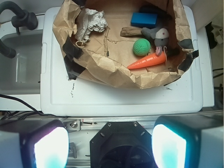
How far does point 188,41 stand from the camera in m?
0.196

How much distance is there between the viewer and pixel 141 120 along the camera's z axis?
294 millimetres

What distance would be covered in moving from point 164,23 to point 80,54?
225 mm

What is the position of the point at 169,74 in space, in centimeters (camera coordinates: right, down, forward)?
(11.0, -2.0, 19.8)

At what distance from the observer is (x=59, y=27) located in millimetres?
206

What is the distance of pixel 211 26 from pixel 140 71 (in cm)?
27.6

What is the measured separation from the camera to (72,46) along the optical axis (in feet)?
0.652

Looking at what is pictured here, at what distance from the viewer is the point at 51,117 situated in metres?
0.300

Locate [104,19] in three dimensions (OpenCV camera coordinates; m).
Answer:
(-0.004, -0.165, 0.282)

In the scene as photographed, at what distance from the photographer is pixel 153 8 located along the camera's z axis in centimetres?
27.5

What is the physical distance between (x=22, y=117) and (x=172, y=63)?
16.45 inches

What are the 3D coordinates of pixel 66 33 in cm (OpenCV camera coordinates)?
(-7.0, -9.2, 20.0)

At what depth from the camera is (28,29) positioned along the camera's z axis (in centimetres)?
32.3

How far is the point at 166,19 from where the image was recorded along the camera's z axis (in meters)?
0.269

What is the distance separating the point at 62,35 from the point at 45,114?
0.208 m

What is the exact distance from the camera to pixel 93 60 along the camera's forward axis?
0.195 meters
